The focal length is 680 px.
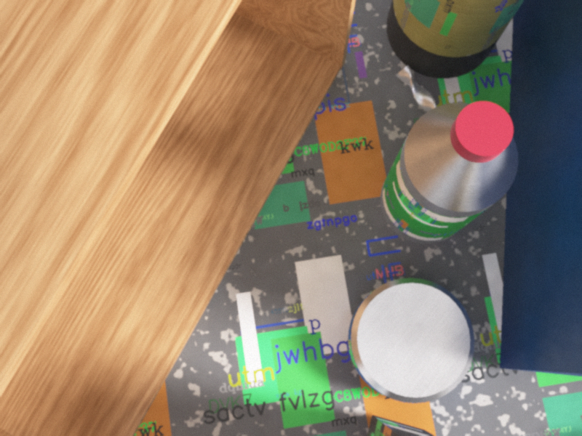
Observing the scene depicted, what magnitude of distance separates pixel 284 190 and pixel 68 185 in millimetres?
309

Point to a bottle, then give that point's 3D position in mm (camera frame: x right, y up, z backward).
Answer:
(449, 171), at (89, 26, -378)

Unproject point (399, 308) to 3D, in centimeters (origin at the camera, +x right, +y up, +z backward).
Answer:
(7.5, -6.2, -46.6)

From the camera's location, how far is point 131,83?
0.737 ft

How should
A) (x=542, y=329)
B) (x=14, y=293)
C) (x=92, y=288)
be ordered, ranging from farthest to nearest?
1. (x=92, y=288)
2. (x=542, y=329)
3. (x=14, y=293)

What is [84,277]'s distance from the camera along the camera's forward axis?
500 millimetres

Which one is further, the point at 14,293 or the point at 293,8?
the point at 293,8

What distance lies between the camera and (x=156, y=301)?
49.6cm

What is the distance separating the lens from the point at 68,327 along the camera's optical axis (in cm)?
49.3

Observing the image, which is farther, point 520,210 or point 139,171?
point 139,171

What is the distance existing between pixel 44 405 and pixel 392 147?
320 mm

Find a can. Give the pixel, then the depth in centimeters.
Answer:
[411,340], 46.1 centimeters

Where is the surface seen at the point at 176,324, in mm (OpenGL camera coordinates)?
(-83, -78, -493)

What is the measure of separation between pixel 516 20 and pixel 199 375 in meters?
0.368

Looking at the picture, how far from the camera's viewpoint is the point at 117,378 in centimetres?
48.5

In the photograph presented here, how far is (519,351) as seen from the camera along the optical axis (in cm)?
45.3

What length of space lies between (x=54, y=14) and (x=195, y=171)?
28.8 centimetres

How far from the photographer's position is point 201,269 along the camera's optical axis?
0.501 metres

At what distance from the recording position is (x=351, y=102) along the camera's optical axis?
533 millimetres
